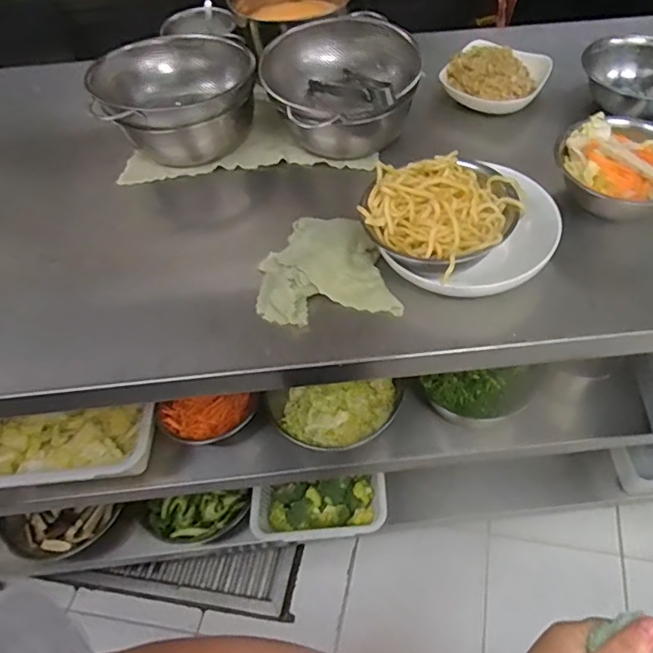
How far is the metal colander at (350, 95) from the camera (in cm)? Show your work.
Opposite edges: (259, 78), (421, 78)
True size ≈ 23.3 cm
Apparent size = 421 - 259 = 162 px
Focal length ≈ 540 px
Depth = focal length * true size / apparent size = 540 * 23.3 / 162 = 77.7 cm
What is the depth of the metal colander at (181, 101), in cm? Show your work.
Opposite edges: (84, 85), (255, 85)
True size ≈ 24.8 cm
Apparent size = 255 - 84 = 171 px
Depth = focal length * true size / apparent size = 540 * 24.8 / 171 = 78.3 cm
